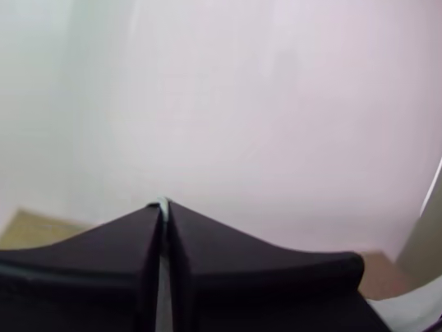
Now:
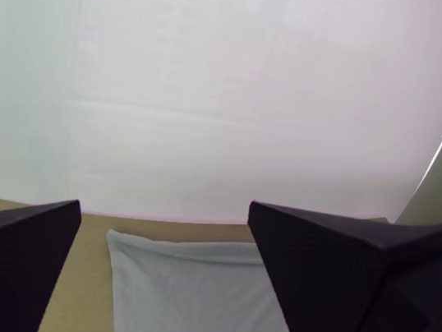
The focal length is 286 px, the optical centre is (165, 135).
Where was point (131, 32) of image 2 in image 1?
[166, 85]
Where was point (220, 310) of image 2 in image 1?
hidden
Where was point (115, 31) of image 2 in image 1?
[155, 84]
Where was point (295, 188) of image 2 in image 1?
[296, 221]
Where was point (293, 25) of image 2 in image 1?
[288, 81]
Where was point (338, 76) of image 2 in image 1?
[327, 121]
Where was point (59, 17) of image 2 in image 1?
[114, 69]
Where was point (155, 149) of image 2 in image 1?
[179, 179]
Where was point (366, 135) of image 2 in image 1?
[357, 173]
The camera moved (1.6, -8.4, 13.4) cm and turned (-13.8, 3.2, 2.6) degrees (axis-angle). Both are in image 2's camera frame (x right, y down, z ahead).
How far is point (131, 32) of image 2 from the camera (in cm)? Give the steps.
In image 1: (166, 85)
Lens distortion: too large to triangulate
Estimated depth: about 42.1 cm
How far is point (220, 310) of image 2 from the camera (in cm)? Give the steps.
In image 1: hidden, so can't triangulate
Estimated depth: about 42.7 cm
